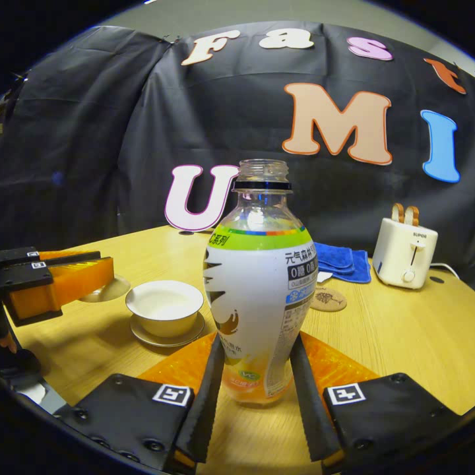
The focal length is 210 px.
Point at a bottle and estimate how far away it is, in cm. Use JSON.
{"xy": [261, 264], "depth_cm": 8.3}
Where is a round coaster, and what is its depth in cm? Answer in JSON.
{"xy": [328, 301], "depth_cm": 35.6}
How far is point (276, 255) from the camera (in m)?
0.08
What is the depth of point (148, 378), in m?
0.07
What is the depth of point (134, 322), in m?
0.22
